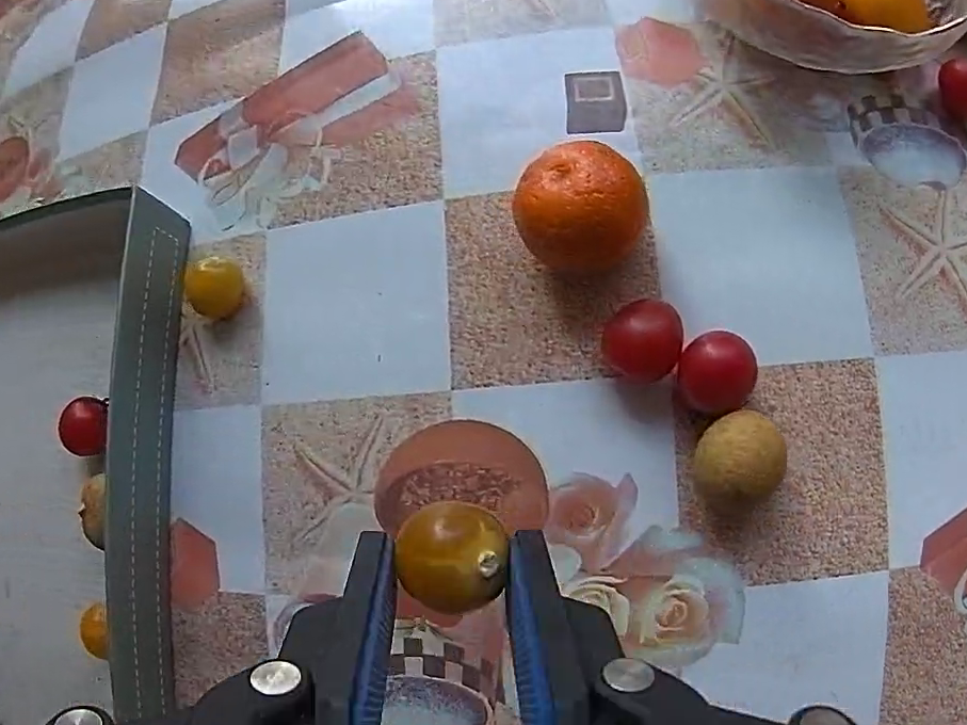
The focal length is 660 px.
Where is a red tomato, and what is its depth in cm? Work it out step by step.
Position in the image: (643, 336)
Endpoints: (642, 300), (642, 381)
Span in pixels = 381 - 300 = 81 px
True span: about 2.2 cm
Depth = focal length * true span / span in pixels = 660 * 2.2 / 81 = 17.9 cm
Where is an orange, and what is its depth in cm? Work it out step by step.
Position in the image: (578, 206)
Endpoints: (525, 170), (635, 244)
Span in pixels = sqrt((635 - 525)^2 + (244 - 170)^2) = 133 px
True span: about 3.6 cm
Depth = focal length * true span / span in pixels = 660 * 3.6 / 133 = 17.9 cm
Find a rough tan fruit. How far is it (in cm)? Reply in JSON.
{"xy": [738, 456], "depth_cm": 15.2}
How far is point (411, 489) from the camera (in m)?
0.20
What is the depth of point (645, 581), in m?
0.17
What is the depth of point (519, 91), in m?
0.21
